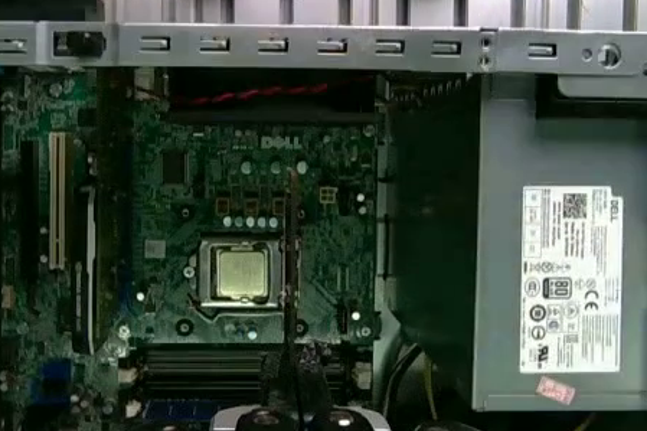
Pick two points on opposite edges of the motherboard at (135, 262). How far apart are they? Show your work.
True span ≈ 24.1 cm
Edge pixels: (2, 262), (373, 262)
Apparent span = 373 - 2 = 371 px
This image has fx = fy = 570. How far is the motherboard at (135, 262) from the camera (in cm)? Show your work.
Distance from the camera = focal length * true span / apparent span = 570 * 24.1 / 371 = 37.0 cm
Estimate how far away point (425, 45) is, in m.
0.216
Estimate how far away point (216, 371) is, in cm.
37.1
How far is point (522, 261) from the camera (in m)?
0.233
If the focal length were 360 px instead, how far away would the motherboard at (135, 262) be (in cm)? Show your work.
Distance from the camera = focal length * true span / apparent span = 360 * 24.1 / 371 = 23.4 cm
